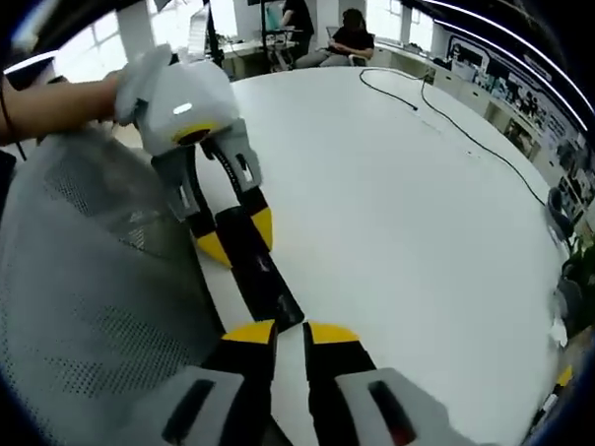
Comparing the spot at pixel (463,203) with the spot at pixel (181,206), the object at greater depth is the spot at pixel (463,203).
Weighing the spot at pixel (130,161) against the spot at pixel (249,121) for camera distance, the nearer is the spot at pixel (130,161).
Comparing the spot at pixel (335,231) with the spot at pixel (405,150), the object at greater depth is the spot at pixel (405,150).
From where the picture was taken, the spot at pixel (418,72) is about 215.7 cm away.
